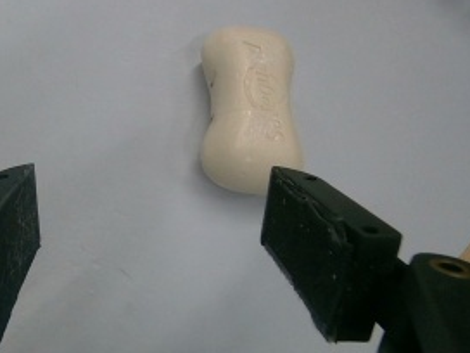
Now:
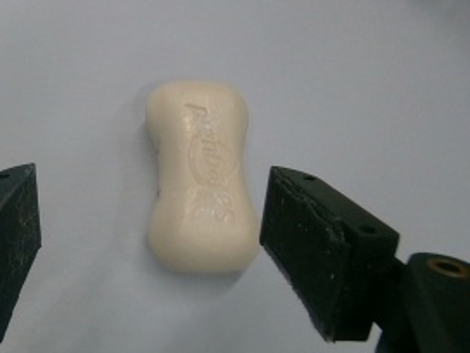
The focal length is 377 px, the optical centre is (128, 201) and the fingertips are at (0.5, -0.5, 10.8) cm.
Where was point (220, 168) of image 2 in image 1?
[271, 97]
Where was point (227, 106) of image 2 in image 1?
[278, 48]
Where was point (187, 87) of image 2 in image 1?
[243, 30]
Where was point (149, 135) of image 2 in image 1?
[203, 74]
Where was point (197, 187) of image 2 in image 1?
[252, 110]
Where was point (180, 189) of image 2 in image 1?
[236, 110]
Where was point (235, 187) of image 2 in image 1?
[285, 114]
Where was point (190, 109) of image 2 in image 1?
[247, 46]
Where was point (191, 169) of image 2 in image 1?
[246, 94]
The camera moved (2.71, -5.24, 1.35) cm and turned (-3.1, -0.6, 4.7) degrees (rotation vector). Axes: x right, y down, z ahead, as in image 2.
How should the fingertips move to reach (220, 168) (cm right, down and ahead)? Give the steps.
Same point in image 1: (271, 97)
Lens distortion: small
Without the rotation = (271, 97) rotated by (3.1, 0.6, -4.7) degrees = (268, 62)
Disparity in y = 62 - 168 = -106 px
Pixels from centre = 62 - 201 = -139 px
Depth = (focal length * move down - pixels from centre * move ahead) / disparity = (377 * (-5.24) - (-139) * 1.35) / (-106) = (-1975.48 - (-187.65)) / (-106) = -1787.83 / (-106) = 16.9 cm
Right of the camera = (x - centre x) * depth / focal length = (220 - 128) * 16.9 / 377 = 4.1 cm
Down from the camera = (y - centre y) * depth / focal length = (168 - 201) * 16.9 / 377 = -1.5 cm
Offset = (right, down, depth) - fingertips = (4.1, -1.5, 16.9) - (0.5, -0.5, 10.8) = (3.6, -1.0, 6.1) cm
If I closed now, would that point be between the fingertips? no
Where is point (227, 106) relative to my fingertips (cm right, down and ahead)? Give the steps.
Same point in image 1: (278, 48)
Lens distortion: small
Without the rotation = (278, 48) rotated by (3.1, 0.6, -4.7) degrees = (272, 11)
Disparity in y = 11 - 106 = -95 px
Pixels from centre = 11 - 201 = -190 px
Depth = (focal length * move down - pixels from centre * move ahead) / disparity = (377 * (-5.24) - (-190) * 1.35) / (-95) = (-1975.48 - (-256.5)) / (-95) = -1718.98 / (-95) = 18.1 cm
Right of the camera = (x - centre x) * depth / focal length = (227 - 128) * 18.1 / 377 = 4.8 cm
Down from the camera = (y - centre y) * depth / focal length = (106 - 201) * 18.1 / 377 = -4.6 cm
Offset = (right, down, depth) - fingertips = (4.8, -4.6, 18.1) - (0.5, -0.5, 10.8) = (4.3, -4.1, 7.3) cm
If I closed now, would that point be between the fingertips? no
